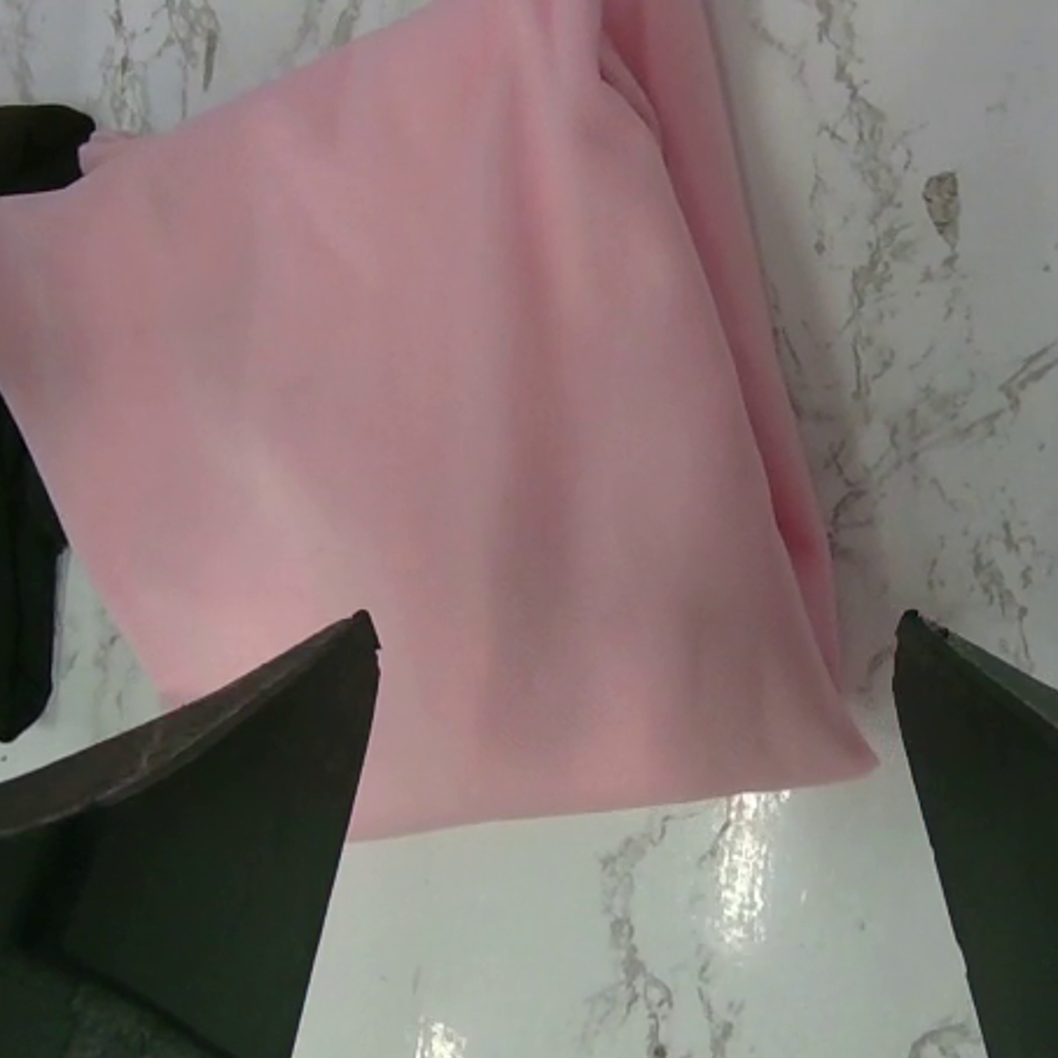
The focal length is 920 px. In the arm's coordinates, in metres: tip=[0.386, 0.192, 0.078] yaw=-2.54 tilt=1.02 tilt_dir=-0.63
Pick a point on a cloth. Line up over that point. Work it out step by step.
Cloth: pixel (402, 339)
Spot straight below the gripper: (716, 632)
Gap right in the picture ≈ -0.072 m
Gap up in the picture ≈ 0.065 m
Picture right, in the arm's axes = (cos(yaw), sin(yaw)) = (cos(-2.54), sin(-2.54)) = (-0.824, -0.566)
Picture up, in the arm's axes = (-sin(yaw), cos(yaw)) = (0.566, -0.824)
Move = gap right × picture right + gap up × picture up = -0.072 × (-0.824, -0.566) + 0.065 × (0.566, -0.824) = (0.096, -0.013) m
New position = tip + move = (0.386, 0.192) + (0.096, -0.013) = (0.482, 0.179) m
Length of the move = √(0.096² + (-0.013)²) = 0.097 m
Lined up before moving (within 0.02 m)? 0.097 ≥ 0.02, so no
